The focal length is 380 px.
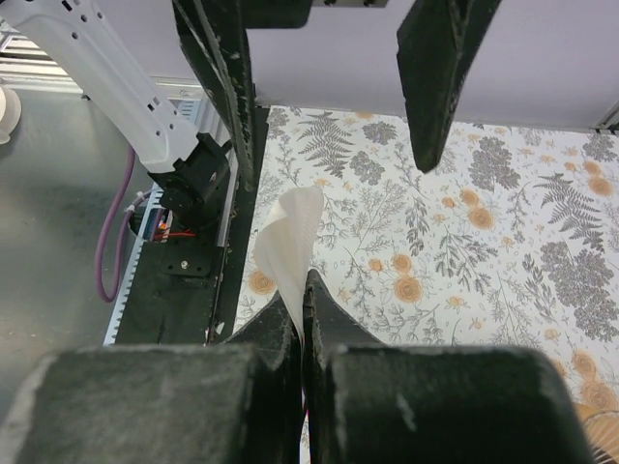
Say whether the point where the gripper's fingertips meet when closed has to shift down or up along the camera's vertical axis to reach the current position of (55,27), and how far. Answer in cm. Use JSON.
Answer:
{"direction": "up", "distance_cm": 19.1}

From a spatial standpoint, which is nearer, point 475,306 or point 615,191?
point 475,306

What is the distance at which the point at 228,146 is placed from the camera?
628 mm

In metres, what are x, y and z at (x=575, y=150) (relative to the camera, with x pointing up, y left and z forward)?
(0.152, -0.489, 0.684)

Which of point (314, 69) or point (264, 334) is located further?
point (314, 69)

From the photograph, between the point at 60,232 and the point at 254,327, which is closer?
the point at 254,327

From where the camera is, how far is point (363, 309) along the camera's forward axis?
1.682 feet

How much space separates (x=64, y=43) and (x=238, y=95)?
290mm

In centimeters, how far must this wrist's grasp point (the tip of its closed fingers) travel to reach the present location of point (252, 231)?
42.5

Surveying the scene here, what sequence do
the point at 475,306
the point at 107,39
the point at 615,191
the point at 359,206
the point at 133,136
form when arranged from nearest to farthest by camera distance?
the point at 107,39 < the point at 133,136 < the point at 475,306 < the point at 359,206 < the point at 615,191

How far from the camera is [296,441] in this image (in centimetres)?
7.4

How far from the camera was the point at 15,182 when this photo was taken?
0.589 m

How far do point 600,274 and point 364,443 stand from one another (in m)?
0.682

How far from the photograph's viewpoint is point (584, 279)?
551mm

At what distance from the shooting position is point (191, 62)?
0.165 metres

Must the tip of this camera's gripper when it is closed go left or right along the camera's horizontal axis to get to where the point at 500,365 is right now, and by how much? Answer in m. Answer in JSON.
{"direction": "right", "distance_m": 0.019}

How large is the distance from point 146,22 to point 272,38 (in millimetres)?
213

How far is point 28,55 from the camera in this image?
2.425 feet

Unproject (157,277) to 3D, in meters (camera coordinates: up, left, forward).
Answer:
(-0.061, 0.206, 0.517)

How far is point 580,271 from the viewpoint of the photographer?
55.8 cm

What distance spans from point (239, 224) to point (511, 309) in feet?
1.337

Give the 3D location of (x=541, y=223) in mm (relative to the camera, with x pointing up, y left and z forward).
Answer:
(15, -371, 598)

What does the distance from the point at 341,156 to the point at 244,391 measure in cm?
63.7

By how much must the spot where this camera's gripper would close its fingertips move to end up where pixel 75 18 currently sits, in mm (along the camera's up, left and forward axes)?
(202, 198, 174)

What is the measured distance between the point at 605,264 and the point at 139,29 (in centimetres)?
84.4

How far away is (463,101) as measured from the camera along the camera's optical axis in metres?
0.751

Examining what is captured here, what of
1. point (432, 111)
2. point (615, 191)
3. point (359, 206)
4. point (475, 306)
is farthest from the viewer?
point (615, 191)
